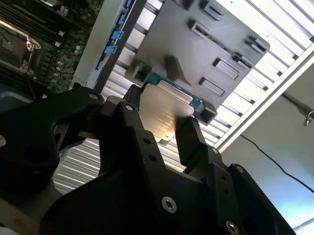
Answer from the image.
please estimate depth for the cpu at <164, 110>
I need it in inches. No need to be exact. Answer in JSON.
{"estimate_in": 6}
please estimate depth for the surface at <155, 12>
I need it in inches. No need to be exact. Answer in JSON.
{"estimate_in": 14}
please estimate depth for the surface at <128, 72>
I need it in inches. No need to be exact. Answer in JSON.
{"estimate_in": 16}
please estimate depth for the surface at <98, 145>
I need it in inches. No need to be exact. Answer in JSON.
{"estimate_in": 20}
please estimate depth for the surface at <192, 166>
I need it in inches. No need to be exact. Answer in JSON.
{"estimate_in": 5}
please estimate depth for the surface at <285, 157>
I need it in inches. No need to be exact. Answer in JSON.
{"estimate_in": 65}
